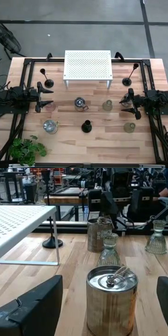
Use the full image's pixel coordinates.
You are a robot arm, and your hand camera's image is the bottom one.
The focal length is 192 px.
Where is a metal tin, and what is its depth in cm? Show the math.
Location: (110, 302)
Endpoints: (86, 303), (135, 303)
Span in the image = 135 - 86 = 49 px
True span ≈ 7.2 cm
Depth = focal length × true span / span in the image = 192 × 7.2 / 49 = 28.2 cm
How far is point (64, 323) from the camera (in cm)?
30.9
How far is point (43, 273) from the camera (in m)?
0.45
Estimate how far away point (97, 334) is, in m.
0.29
